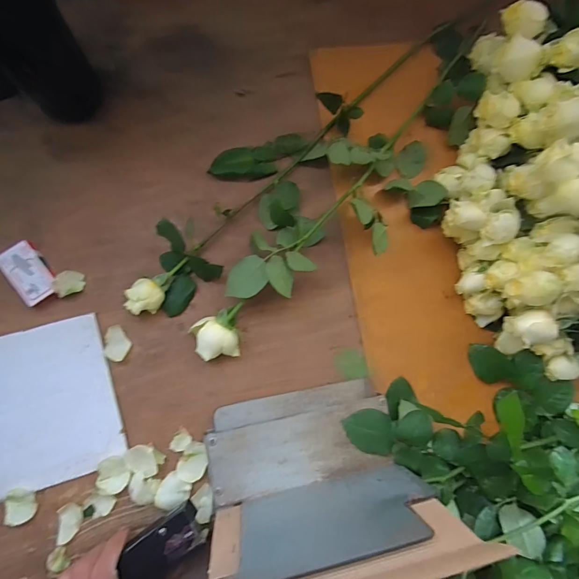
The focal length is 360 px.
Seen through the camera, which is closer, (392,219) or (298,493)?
(298,493)

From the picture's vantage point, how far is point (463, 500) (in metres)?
0.400

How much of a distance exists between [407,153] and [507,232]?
0.172 meters

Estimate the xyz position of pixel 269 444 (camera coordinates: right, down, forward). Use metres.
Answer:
(-0.024, 0.180, 0.423)

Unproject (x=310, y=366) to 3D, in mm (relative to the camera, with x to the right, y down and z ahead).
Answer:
(26, 98, 462)

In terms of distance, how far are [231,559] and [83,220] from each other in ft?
1.322

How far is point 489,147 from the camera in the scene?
45.8 centimetres

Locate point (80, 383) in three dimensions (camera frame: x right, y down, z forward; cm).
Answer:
(-24.1, 10.8, 42.0)

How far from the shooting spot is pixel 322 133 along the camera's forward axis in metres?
0.489

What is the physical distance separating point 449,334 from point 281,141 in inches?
13.42

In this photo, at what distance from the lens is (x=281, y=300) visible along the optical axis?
1.533ft

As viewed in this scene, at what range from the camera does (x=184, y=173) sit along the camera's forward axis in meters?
0.474

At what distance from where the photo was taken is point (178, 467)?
0.420 m

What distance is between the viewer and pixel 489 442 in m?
0.380

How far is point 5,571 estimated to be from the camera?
1.280ft

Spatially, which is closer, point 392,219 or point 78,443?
point 78,443

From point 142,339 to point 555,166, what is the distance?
489mm

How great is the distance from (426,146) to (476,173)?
97mm

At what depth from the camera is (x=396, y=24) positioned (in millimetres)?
557

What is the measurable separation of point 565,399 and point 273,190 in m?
0.441
